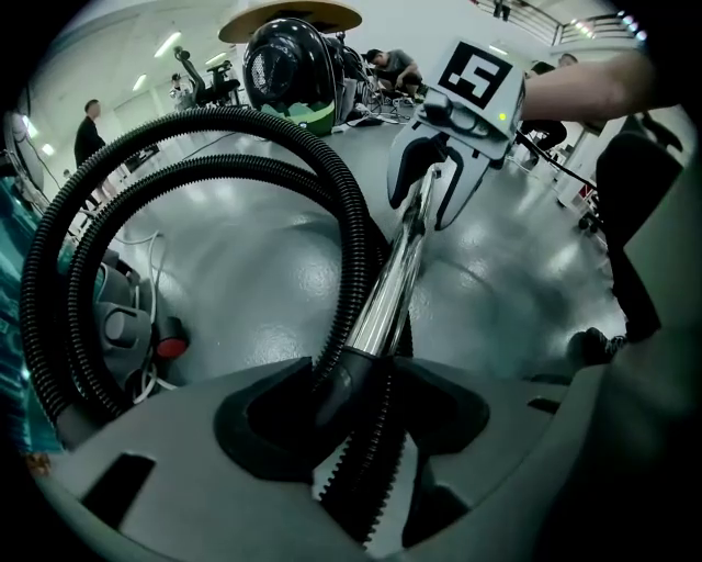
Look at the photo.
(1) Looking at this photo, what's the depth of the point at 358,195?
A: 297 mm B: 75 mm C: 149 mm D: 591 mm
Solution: C
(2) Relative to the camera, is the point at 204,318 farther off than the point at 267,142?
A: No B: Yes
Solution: A
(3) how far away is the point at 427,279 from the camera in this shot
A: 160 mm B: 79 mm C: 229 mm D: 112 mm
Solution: C
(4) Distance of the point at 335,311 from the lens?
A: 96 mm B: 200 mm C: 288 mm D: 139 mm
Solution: B
